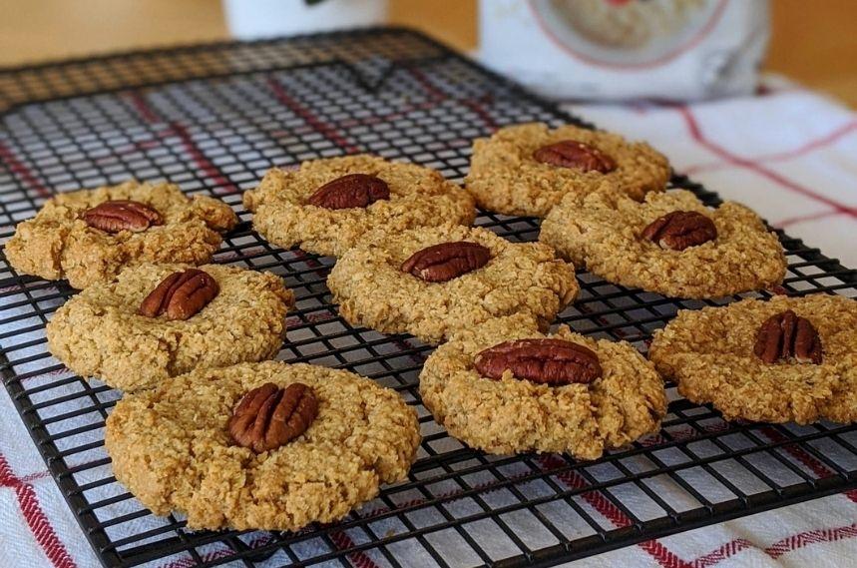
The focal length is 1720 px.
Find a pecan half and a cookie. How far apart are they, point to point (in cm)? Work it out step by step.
Pecan half: at (541, 361), depth ≈ 42.9 cm
Cookie: at (272, 478), depth ≈ 39.3 cm
Difference across the image ≈ 6.8 cm
Depth difference = 42.9 - 39.3 = 3.6 cm
Total distance = √(difference across the image² + depth difference²) = √(6.8² + 3.6²) = 7.7 cm
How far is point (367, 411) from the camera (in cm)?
42.1
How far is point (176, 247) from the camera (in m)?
0.50
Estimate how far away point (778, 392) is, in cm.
42.7
